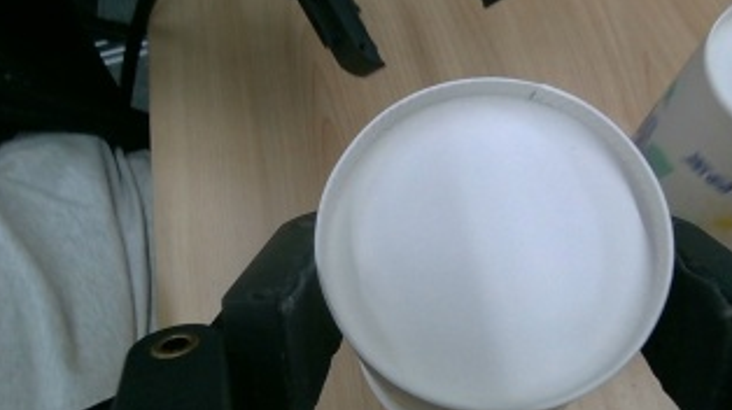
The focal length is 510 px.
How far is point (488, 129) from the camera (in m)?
0.084
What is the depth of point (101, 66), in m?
0.398
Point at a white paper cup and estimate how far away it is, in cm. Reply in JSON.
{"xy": [495, 231], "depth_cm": 7.9}
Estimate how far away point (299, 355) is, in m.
0.074
